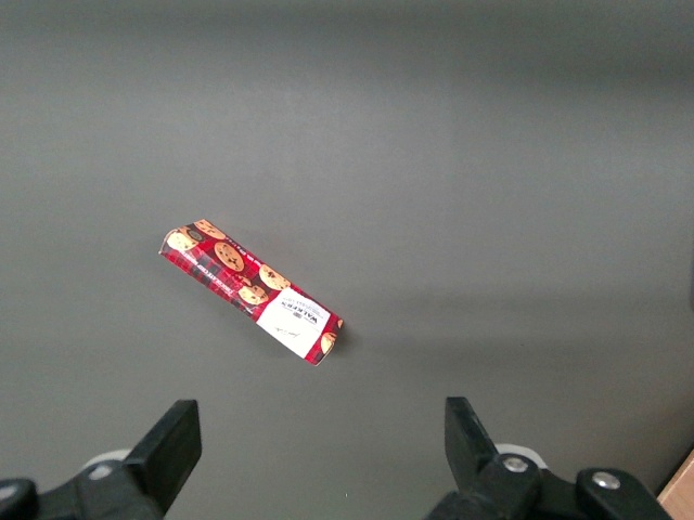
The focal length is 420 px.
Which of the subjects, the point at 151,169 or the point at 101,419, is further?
the point at 101,419

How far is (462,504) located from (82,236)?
59.8 centimetres

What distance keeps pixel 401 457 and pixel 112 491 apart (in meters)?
0.579

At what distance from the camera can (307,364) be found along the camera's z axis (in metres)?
0.586

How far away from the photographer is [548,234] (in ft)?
1.776

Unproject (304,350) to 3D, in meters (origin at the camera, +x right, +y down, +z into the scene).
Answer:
(-0.055, 0.102, 0.507)

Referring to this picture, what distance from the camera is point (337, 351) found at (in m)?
0.586

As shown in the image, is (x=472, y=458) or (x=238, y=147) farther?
(x=238, y=147)

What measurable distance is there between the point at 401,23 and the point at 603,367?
20.48 inches

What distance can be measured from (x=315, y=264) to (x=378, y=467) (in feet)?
1.028

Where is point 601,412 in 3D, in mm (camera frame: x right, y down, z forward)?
(353, 206, 587)

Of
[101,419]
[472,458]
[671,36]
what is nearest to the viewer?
[472,458]

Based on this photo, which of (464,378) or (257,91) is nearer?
(257,91)

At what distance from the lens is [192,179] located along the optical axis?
0.533 meters

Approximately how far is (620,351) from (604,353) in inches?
0.86

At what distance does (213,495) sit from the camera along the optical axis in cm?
62.0

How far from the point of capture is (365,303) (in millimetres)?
560

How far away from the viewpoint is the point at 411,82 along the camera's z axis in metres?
0.510

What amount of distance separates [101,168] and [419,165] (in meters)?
0.403

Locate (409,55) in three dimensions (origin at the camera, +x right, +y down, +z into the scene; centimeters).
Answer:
(7.2, -25.3, 50.5)

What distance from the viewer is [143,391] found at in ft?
1.917

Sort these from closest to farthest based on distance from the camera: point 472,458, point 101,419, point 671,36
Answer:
point 472,458 → point 671,36 → point 101,419

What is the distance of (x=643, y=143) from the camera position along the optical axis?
0.523 meters
